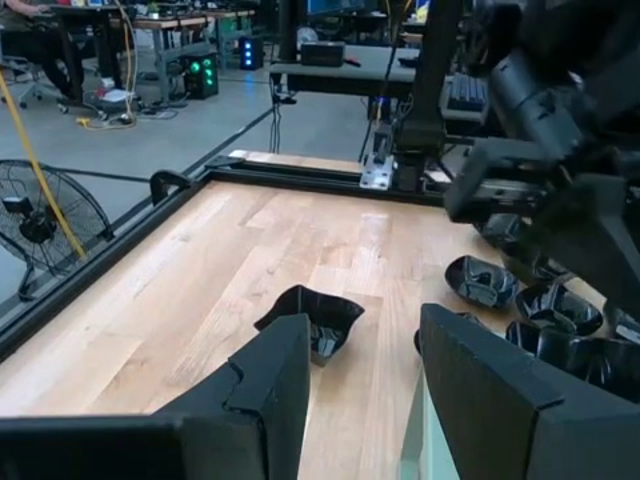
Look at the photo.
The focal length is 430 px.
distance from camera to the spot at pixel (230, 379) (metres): 0.07
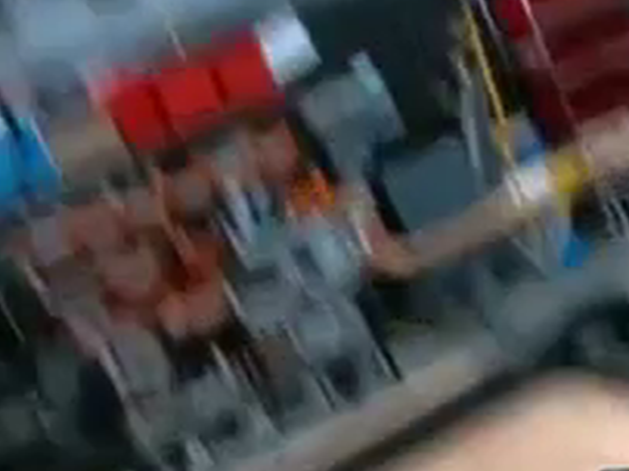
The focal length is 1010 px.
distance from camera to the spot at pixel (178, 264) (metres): 2.25
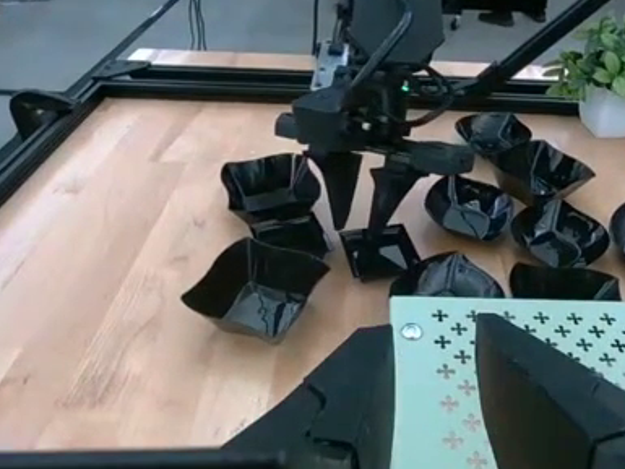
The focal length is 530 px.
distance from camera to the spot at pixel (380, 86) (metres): 0.39
